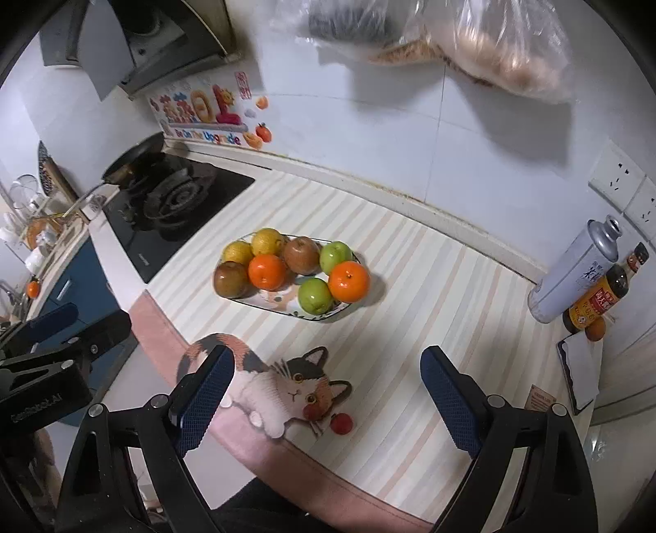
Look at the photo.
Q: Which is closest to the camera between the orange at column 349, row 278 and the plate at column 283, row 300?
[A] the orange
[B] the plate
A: [A] the orange
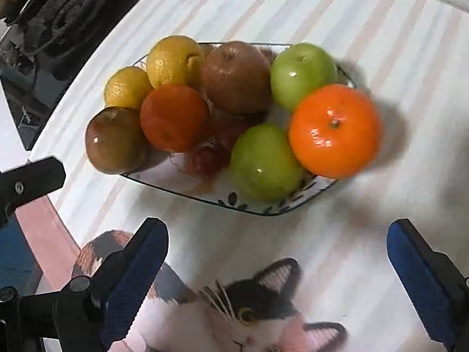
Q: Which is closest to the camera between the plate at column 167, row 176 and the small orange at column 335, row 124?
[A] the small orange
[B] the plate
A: [A] the small orange
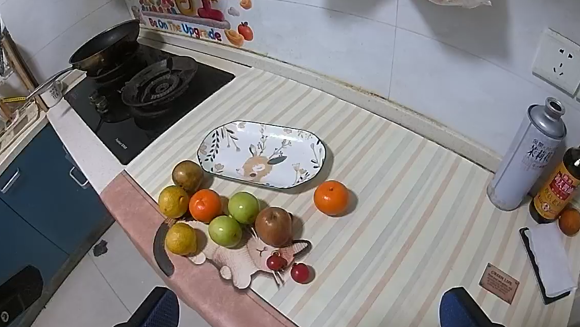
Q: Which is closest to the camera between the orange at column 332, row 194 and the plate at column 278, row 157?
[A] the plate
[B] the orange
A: [B] the orange
